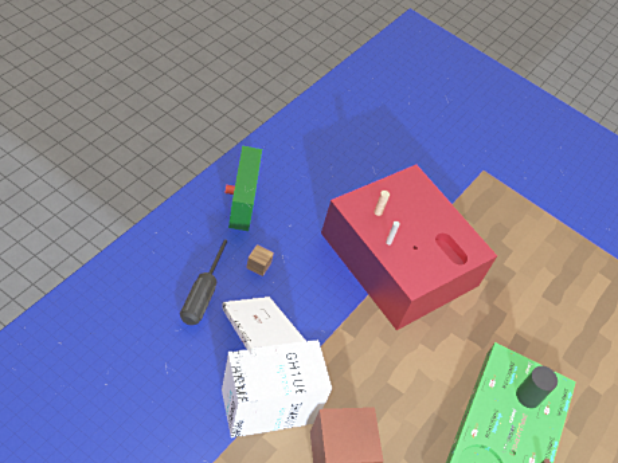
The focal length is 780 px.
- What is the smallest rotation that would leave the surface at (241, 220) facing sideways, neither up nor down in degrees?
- 0°
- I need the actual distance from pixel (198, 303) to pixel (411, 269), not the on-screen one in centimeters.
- 21.6 cm
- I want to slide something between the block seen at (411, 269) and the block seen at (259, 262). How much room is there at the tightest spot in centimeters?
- 7.1 cm
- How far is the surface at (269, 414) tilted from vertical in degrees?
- 0°
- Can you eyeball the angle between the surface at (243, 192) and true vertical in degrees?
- 90°
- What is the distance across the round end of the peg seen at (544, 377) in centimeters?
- 2.6 cm
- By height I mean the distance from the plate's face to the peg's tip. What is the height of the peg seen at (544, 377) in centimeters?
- 4.0 cm
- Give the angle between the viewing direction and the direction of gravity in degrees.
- 39°
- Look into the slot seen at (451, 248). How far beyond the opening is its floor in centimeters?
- 1.2 cm
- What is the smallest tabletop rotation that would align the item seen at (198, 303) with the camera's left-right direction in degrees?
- 74°
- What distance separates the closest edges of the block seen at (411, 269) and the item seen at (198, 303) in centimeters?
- 10.7 cm
